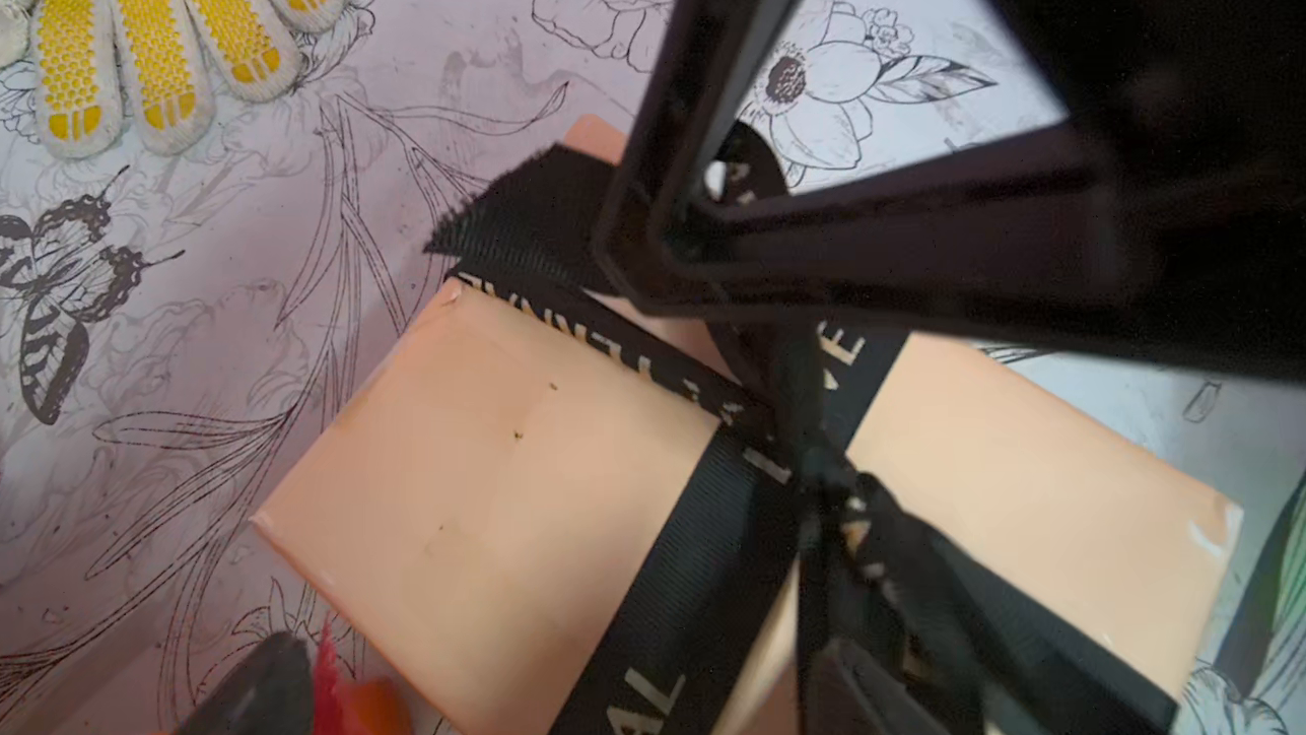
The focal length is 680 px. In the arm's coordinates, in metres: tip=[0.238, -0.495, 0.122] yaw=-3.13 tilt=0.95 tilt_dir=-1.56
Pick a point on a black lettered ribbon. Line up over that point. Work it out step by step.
Black lettered ribbon: pixel (634, 640)
Spot straight below the gripper: (565, 672)
Offset right in the picture ≈ 0.014 m
Offset up in the picture ≈ 0.005 m
Picture right, in the arm's axes = (cos(yaw), sin(yaw)) = (cos(-3.13), sin(-3.13)) = (-1.000, -0.012)
Picture up, in the arm's axes = (-sin(yaw), cos(yaw)) = (0.012, -1.000)
Move = offset right · picture right + offset up · picture up = 0.014 · (-1.000, -0.012) + 0.005 · (0.012, -1.000) = (-0.014, -0.005) m
Target = tip + move = (0.238, -0.495) + (-0.014, -0.005) = (0.224, -0.500) m
Distance to move = √((-0.014)² + (-0.005)²) = 0.015 m
Lined up to begin with (within 0.02 m)? 0.015 < 0.02, so yes
